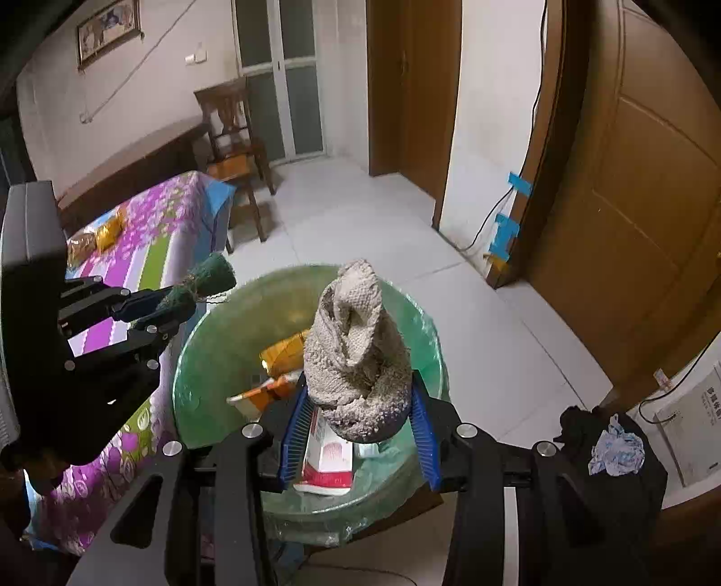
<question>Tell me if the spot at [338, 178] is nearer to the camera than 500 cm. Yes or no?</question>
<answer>Yes.</answer>
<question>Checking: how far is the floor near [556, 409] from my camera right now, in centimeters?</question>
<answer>84.0</answer>
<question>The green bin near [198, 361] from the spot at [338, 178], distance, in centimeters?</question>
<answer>214.5</answer>
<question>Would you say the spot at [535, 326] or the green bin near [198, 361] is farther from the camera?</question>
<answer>spot at [535, 326]</answer>
